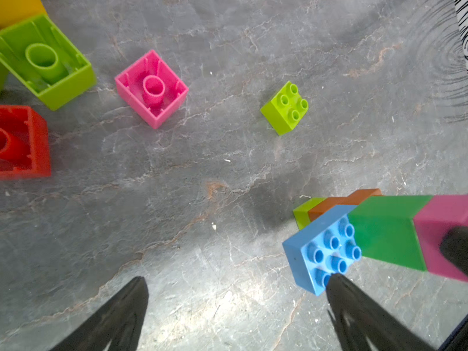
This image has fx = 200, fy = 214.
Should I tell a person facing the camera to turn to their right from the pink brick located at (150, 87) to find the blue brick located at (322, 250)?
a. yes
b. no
b
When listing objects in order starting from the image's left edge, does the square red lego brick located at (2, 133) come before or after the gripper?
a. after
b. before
b
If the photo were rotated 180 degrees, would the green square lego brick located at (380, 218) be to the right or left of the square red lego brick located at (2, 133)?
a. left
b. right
a
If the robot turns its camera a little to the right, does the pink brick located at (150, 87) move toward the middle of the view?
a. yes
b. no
b
